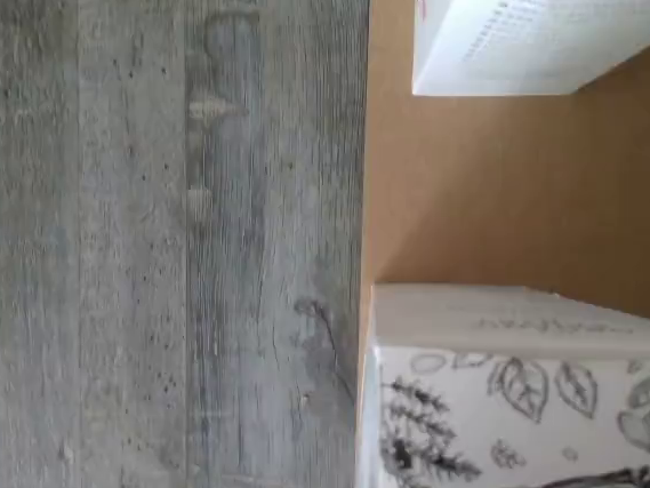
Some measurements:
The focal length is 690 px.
(1) Find the depth of pixel 353,281. Use a full sentence.
Solution: The camera is separated from pixel 353,281 by 364 millimetres.
(2) What's the length of the vector from pixel 336,399 to pixel 91,325? Use a full sentence.
Solution: Measured in 3D, the distance from pixel 336,399 to pixel 91,325 is 134 millimetres.
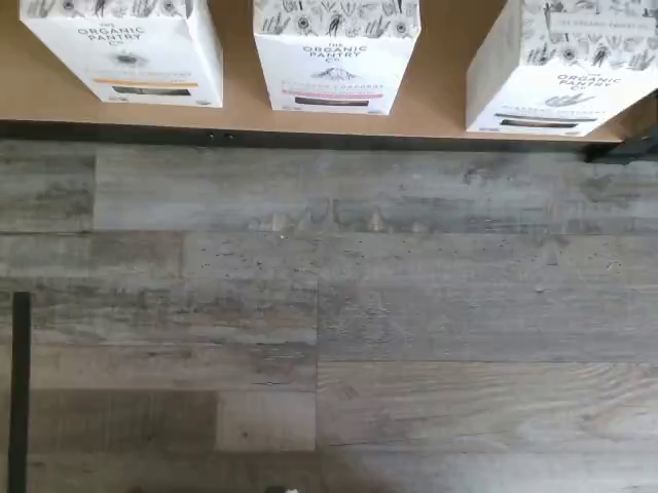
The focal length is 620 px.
(3) Find the depth of pixel 70,32. Use a full sentence.
Solution: The camera is separated from pixel 70,32 by 465 millimetres.
(4) What's the length of the vector from pixel 625,17 to pixel 233,399? Use a full sentence.
Solution: Measured in 3D, the distance from pixel 625,17 to pixel 233,399 is 505 millimetres.
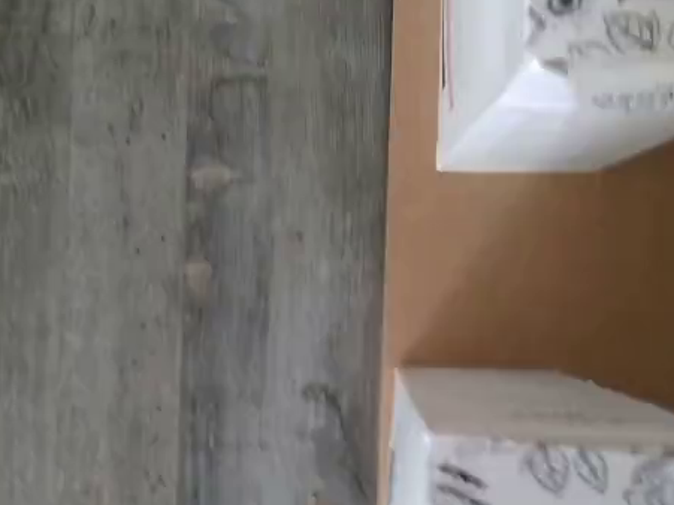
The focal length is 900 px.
(5) Find the depth of pixel 245,151. Use a full sentence.
Solution: The camera is separated from pixel 245,151 by 429 millimetres.
(6) What's the length of the vector from pixel 251,451 to pixel 215,81? Use a full sentence.
Solution: Measured in 3D, the distance from pixel 251,451 to pixel 215,81 is 175 millimetres.
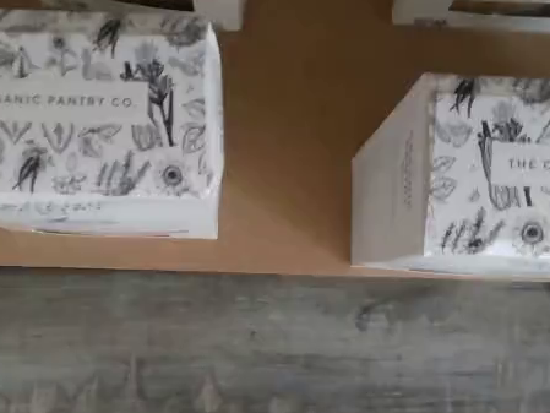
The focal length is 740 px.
(7) Find the depth of pixel 197,354. Use a full sentence.
Solution: The camera is separated from pixel 197,354 by 491 millimetres.
(8) What's the length of the vector from pixel 238,65 to pixel 234,86? Use a full sentence.
Solution: Measured in 3D, the distance from pixel 238,65 to pixel 234,86 is 13 millimetres.
